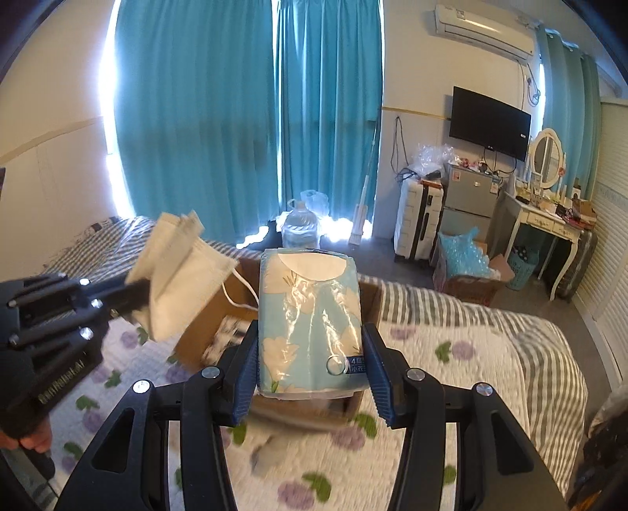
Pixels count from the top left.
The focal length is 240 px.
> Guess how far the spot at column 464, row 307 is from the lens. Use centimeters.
43.4 cm
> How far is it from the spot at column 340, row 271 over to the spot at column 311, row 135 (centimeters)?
215.0 cm
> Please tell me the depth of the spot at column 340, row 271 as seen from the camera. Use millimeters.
124 mm
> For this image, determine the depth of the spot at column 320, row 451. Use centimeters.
24.8 cm
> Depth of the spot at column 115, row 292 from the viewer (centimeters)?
10.8 cm
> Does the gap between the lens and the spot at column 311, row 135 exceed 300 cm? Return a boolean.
false
